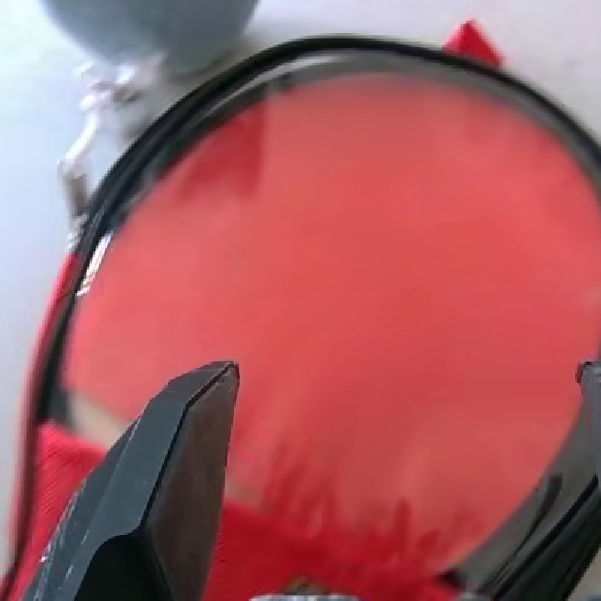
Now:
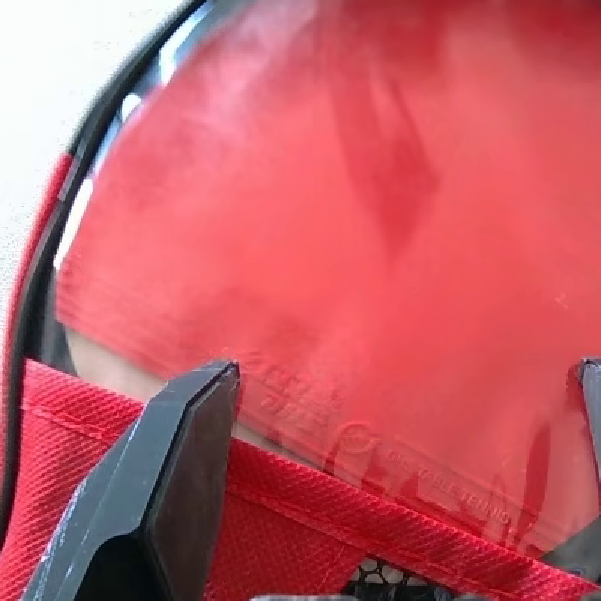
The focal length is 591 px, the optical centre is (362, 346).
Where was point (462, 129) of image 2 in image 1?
[401, 207]
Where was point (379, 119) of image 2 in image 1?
[334, 197]
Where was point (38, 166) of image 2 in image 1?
[58, 231]
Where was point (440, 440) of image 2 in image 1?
[369, 463]
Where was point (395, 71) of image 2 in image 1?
[349, 158]
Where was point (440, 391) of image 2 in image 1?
[371, 422]
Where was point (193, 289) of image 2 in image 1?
[176, 336]
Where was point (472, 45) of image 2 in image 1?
[413, 137]
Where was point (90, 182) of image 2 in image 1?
[98, 248]
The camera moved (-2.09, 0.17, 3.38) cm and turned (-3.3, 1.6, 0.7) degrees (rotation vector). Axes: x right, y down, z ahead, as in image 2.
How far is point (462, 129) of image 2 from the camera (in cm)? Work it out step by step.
Same point in image 1: (401, 207)
Lens distortion: small
With the camera's turn undone = (401, 207) rotated by (3.3, -1.6, -0.7) degrees = (383, 170)
Shift in x = 383 - 462 = -79 px
Pixels from centre = 383 - 362 = 21 px
Depth = (focal length · move right - pixels from centre · move ahead) / shift = (591 · (-2.09) - 21 · 3.38) / (-79) = (-1235.19 - 70.98) / (-79) = -1306.17 / (-79) = 16.5 cm
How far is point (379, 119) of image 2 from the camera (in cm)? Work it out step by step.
Same point in image 1: (334, 197)
Lens distortion: small
With the camera's turn undone = (334, 197) rotated by (3.3, -1.6, -0.7) degrees = (315, 160)
Shift in x = 315 - 379 = -64 px
Pixels from centre = 315 - 362 = -47 px
Depth = (focal length · move right - pixels from centre · move ahead) / shift = (591 · (-2.09) - (-47) · 3.38) / (-64) = (-1235.19 - (-158.86)) / (-64) = -1076.33 / (-64) = 16.8 cm
